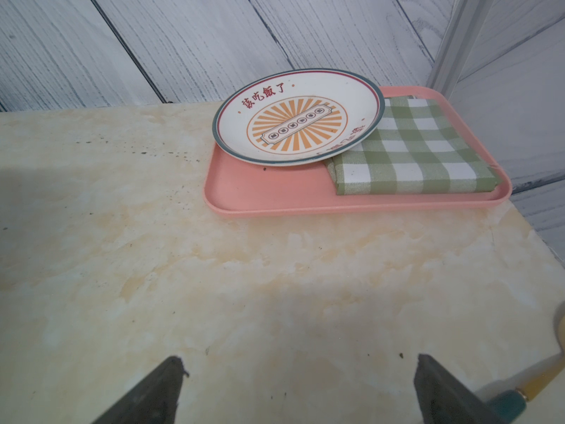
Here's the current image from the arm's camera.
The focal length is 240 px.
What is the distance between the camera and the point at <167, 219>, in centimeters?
23.1 cm

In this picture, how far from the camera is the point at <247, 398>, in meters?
0.142 m

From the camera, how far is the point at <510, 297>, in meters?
0.167 m

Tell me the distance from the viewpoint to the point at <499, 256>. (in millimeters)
187 mm

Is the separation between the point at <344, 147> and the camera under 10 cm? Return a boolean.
False

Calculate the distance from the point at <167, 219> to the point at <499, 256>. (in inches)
11.7 in

